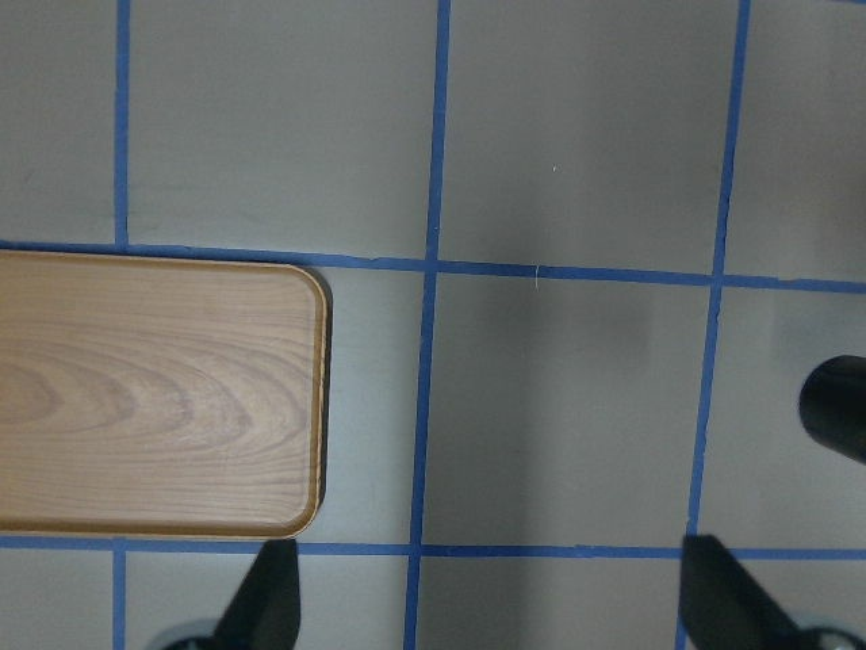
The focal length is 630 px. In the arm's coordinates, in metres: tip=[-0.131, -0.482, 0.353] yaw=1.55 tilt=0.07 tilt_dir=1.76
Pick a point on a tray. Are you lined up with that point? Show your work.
Tray: at (164, 379)
Spot straight below the gripper: (420, 357)
Offset right in the picture ≈ -0.206 m
Offset up in the picture ≈ -0.013 m
Picture right, in the arm's axes = (cos(yaw), sin(yaw)) = (cos(1.55), sin(1.55)) = (0.021, 1.000)
Picture up, in the arm's axes = (-sin(yaw), cos(yaw)) = (-1.000, 0.021)
Move = offset right · picture right + offset up · picture up = -0.206 · (0.021, 1.000) + (-0.013) · (-1.000, 0.021) = (0.009, -0.206) m
Goal = tip + move = (-0.131, -0.482) + (0.009, -0.206) = (-0.122, -0.688) m
Length of the move = √(0.009² + (-0.206)²) = 0.206 m
Lined up (within 0.02 m)? 0.206 ≥ 0.02, so no
